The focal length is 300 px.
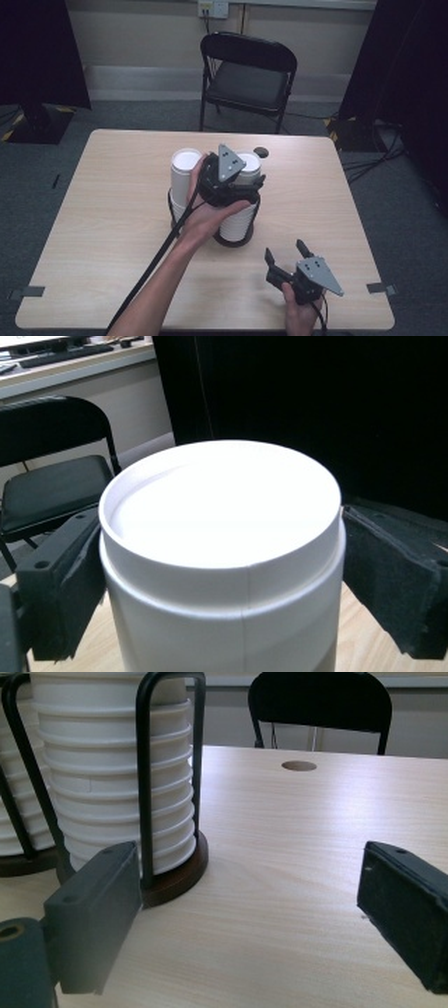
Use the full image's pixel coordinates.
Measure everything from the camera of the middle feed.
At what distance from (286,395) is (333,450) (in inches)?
10.85

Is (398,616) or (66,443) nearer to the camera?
(398,616)

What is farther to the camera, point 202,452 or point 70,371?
point 70,371

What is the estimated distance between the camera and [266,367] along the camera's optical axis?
1.175 m

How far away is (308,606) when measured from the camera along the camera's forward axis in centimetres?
6.8

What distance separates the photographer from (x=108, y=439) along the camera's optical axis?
0.916m

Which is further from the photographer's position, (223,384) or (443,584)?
(223,384)

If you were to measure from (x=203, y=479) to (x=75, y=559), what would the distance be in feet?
0.147

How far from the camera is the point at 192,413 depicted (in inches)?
56.13

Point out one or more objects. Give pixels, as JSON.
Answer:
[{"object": "top cup", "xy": [221, 546]}]

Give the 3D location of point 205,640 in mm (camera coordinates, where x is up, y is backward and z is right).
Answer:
(-29, -64, -4)

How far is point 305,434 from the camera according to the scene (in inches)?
48.28

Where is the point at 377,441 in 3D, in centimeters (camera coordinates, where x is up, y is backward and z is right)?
(21.2, -108.1, 51.8)

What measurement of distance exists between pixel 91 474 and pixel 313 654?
3.775ft

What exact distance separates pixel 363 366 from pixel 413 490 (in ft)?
1.485

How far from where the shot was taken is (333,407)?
110.8 cm

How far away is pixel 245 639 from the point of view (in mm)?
65

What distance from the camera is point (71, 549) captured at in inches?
2.83
